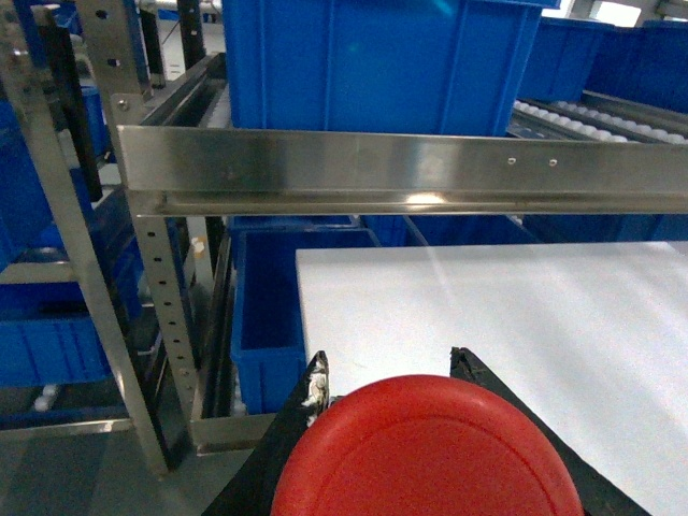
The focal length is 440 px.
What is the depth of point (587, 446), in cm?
40.2
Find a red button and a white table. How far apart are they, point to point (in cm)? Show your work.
Red button: at (430, 453), depth ≈ 6.1 cm
White table: at (515, 312), depth ≈ 54.0 cm
Offset across the image ≈ 19.3 cm
Depth offset = 54.0 - 6.1 = 47.9 cm
Straight-line distance = sqrt(offset across the image^2 + depth offset^2) = sqrt(19.3^2 + 47.9^2) = 51.6 cm
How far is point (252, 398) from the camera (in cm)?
79.6
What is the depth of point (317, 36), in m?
0.421
